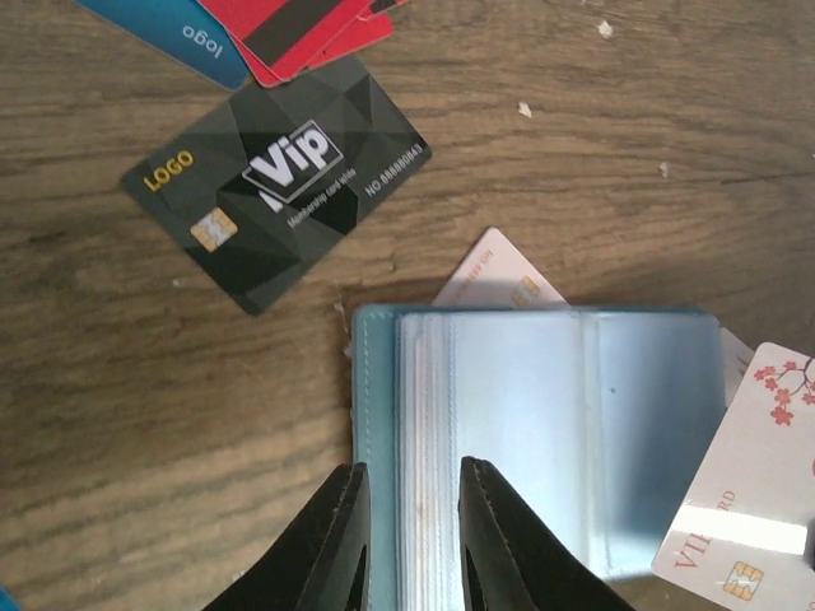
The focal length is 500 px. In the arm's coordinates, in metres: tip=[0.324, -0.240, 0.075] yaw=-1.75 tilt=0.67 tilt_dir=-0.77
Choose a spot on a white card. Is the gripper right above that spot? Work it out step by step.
White card: pixel (736, 547)
Going straight down, the gripper lands at: (330, 444)
Error right in the picture ≈ 0.118 m
Error up in the picture ≈ -0.035 m
Picture right, in the arm's axes = (cos(yaw), sin(yaw)) = (cos(-1.75), sin(-1.75)) = (-0.178, -0.984)
Picture up, in the arm's axes = (-sin(yaw), cos(yaw)) = (0.984, -0.178)
Move = error right × picture right + error up × picture up = 0.118 × (-0.178, -0.984) + (-0.035) × (0.984, -0.178) = (-0.055, -0.110) m
New position = tip + move = (0.324, -0.240) + (-0.055, -0.110) = (0.269, -0.350) m
Length of the move = √((-0.055)² + (-0.110)²) = 0.123 m
Lined up (within 0.02 m)? 0.123 ≥ 0.02, so no
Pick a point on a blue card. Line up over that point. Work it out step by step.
Blue card: pixel (176, 26)
Going straight down, the gripper lands at: (330, 444)
Error right in the picture ≈ -0.049 m
Error up in the picture ≈ 0.123 m
Picture right, in the arm's axes = (cos(yaw), sin(yaw)) = (cos(-1.75), sin(-1.75)) = (-0.178, -0.984)
Picture up, in the arm's axes = (-sin(yaw), cos(yaw)) = (0.984, -0.178)
Move = error right × picture right + error up × picture up = -0.049 × (-0.178, -0.984) + 0.123 × (0.984, -0.178) = (0.130, 0.026) m
New position = tip + move = (0.324, -0.240) + (0.130, 0.026) = (0.454, -0.214) m
Length of the move = √(0.130² + 0.026²) = 0.133 m
Lined up to begin with (within 0.02 m)? 0.133 ≥ 0.02, so no
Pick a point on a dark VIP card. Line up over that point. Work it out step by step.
Dark VIP card: pixel (284, 168)
Going straight down, the gripper lands at: (330, 444)
Error right in the picture ≈ -0.016 m
Error up in the picture ≈ 0.084 m
Picture right, in the arm's axes = (cos(yaw), sin(yaw)) = (cos(-1.75), sin(-1.75)) = (-0.178, -0.984)
Picture up, in the arm's axes = (-sin(yaw), cos(yaw)) = (0.984, -0.178)
Move = error right × picture right + error up × picture up = -0.016 × (-0.178, -0.984) + 0.084 × (0.984, -0.178) = (0.086, 0.001) m
New position = tip + move = (0.324, -0.240) + (0.086, 0.001) = (0.410, -0.239) m
Length of the move = √(0.086² + 0.001²) = 0.086 m
Lined up to begin with (within 0.02 m)? 0.086 ≥ 0.02, so no
